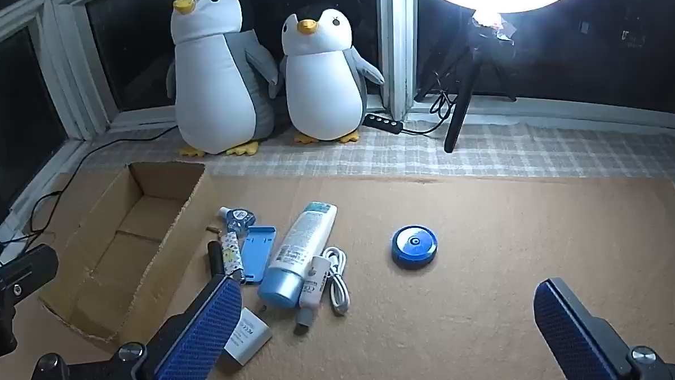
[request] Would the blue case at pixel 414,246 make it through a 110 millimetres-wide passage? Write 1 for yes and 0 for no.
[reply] 1
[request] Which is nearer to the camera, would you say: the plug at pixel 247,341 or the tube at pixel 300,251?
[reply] The closer one is the plug.
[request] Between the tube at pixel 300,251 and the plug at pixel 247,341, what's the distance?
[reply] Roughly 112 millimetres.
